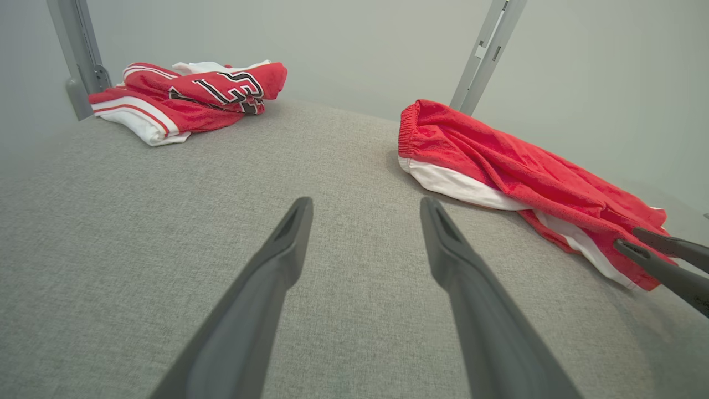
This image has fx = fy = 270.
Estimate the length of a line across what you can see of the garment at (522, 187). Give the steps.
Physical size: about 25.1 cm
Edge pixels: (400, 127), (643, 246)
Size in the image = sqrt((643 - 400)^2 + (246 - 127)^2) = 271 px
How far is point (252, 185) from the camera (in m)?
0.26
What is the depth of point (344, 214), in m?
0.25
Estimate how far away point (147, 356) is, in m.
0.15
